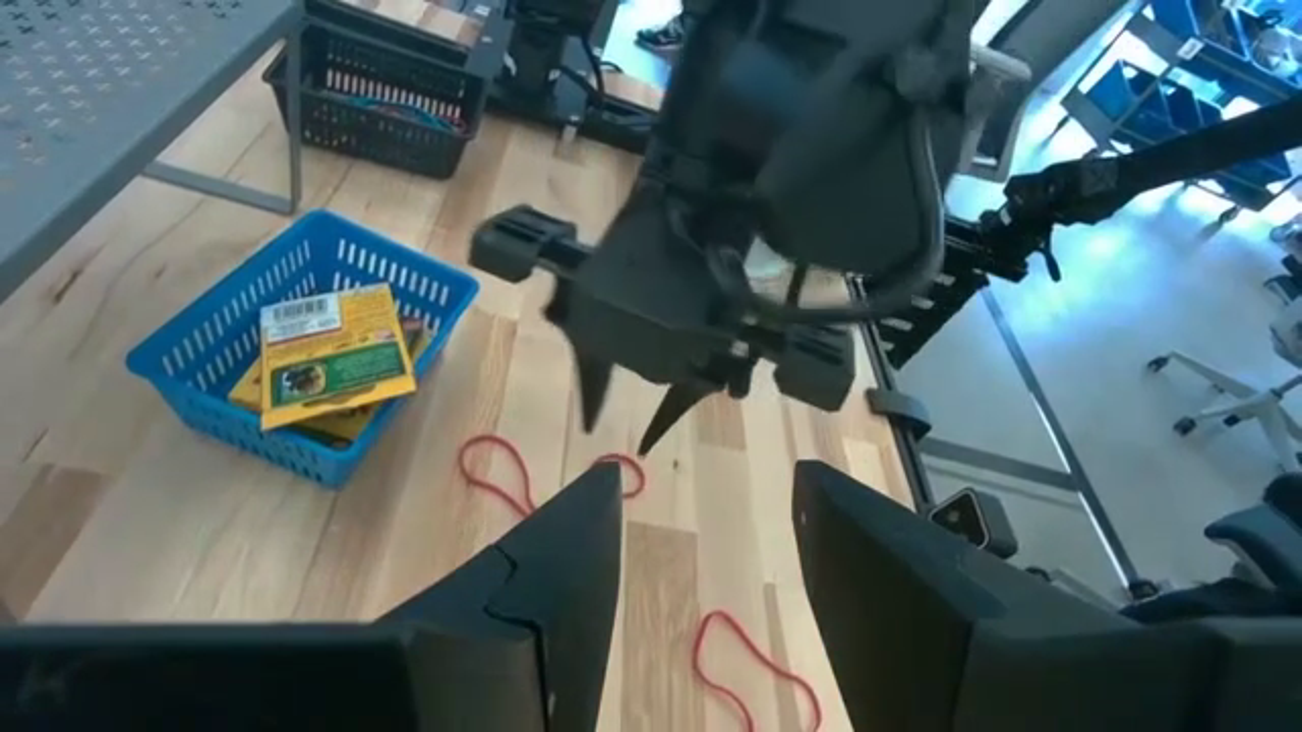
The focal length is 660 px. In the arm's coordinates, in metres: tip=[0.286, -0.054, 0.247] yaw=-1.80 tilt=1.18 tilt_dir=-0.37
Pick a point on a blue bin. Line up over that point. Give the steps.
Blue bin: at (328, 255)
Where the gripper would land: below the picture
Gap right in the picture ≈ -0.158 m
Gap up in the picture ≈ 0.285 m
Picture right, in the arm's axes = (cos(yaw), sin(yaw)) = (cos(-1.80), sin(-1.80)) = (-0.227, -0.974)
Picture up, in the arm's axes = (-sin(yaw), cos(yaw)) = (0.974, -0.227)
Move = gap right * picture right + gap up * picture up = -0.158 * (-0.227, -0.974) + 0.285 * (0.974, -0.227) = (0.313, 0.089) m
New position = tip + move = (0.286, -0.054) + (0.313, 0.089) = (0.599, 0.035) m
Distance to move = sqrt(0.313^2 + 0.089^2) = 0.325 m
Lined up before the move (within 0.02 m)? 0.325 >= 0.02, so no
